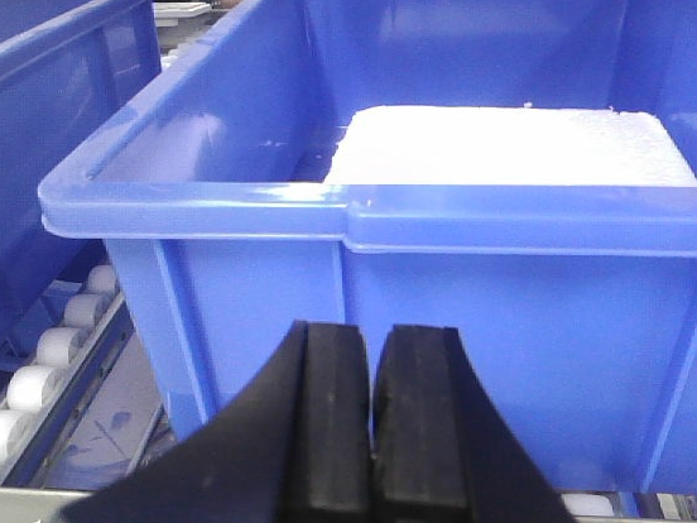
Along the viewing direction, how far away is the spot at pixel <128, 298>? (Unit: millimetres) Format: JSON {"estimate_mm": 252}
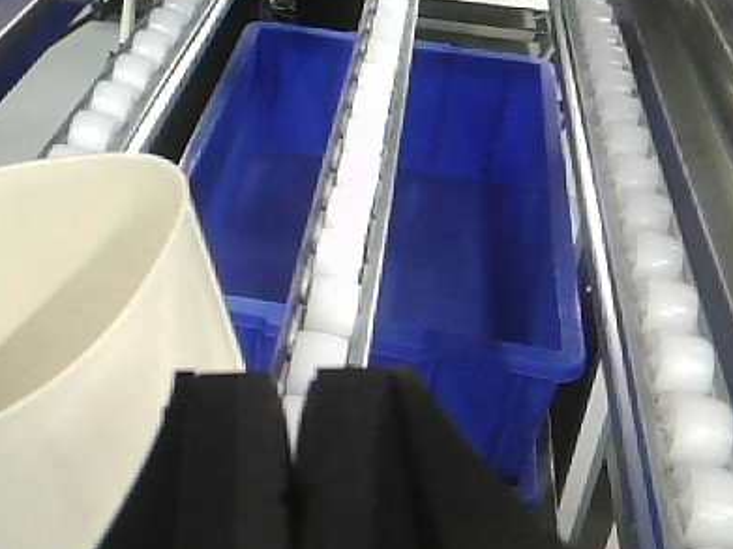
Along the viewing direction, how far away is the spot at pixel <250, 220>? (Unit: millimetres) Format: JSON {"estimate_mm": 1035}
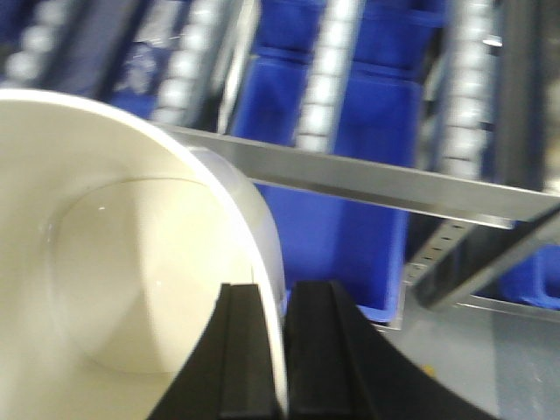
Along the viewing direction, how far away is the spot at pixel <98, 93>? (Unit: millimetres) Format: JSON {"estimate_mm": 430}
